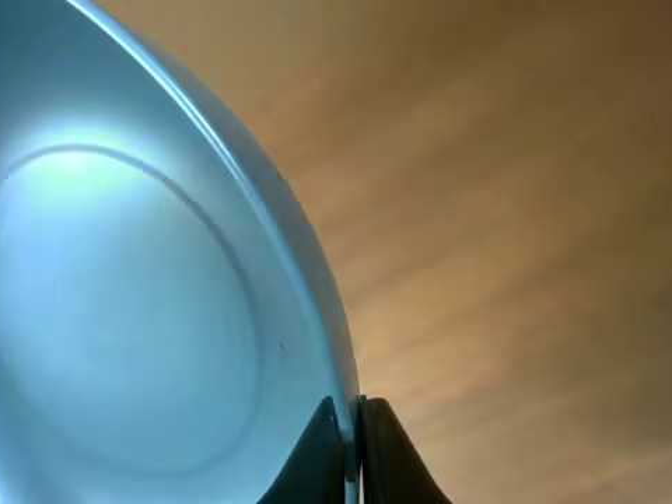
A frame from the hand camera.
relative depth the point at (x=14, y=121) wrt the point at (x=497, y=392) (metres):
-0.186
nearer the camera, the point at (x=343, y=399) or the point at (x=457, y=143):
point at (x=343, y=399)
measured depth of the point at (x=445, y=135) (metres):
0.401
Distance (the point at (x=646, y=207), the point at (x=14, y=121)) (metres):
0.351
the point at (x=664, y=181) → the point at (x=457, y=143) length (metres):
0.160
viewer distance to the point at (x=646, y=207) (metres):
0.302
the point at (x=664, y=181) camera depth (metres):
0.301
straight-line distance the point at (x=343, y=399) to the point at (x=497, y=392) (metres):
0.270
